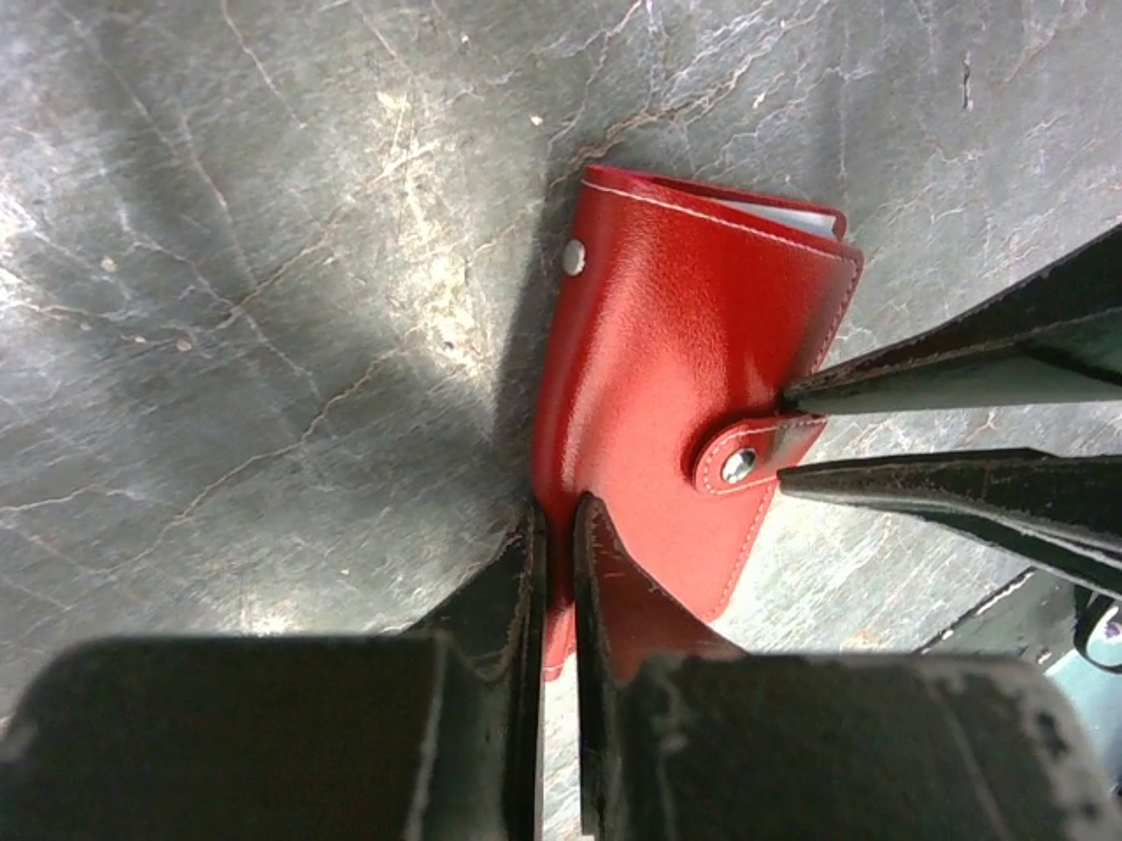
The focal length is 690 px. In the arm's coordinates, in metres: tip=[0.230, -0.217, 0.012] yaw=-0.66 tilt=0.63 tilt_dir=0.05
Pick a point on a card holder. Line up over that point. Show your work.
Card holder: pixel (675, 377)
Where the gripper would land: (547, 497)
Offset right in the picture ≈ 0.024 m
Offset up in the picture ≈ 0.029 m
Picture right, in the arm's axes = (cos(yaw), sin(yaw)) = (cos(-0.66), sin(-0.66)) = (0.790, -0.613)
Picture up, in the arm's axes = (-sin(yaw), cos(yaw)) = (0.613, 0.790)
Move = offset right × picture right + offset up × picture up = 0.024 × (0.790, -0.613) + 0.029 × (0.613, 0.790) = (0.037, 0.008) m
Target = tip + move = (0.230, -0.217) + (0.037, 0.008) = (0.267, -0.209) m
Distance to move = √(0.037² + 0.008²) = 0.038 m
Lined up to begin with (within 0.02 m)? 0.038 ≥ 0.02, so no
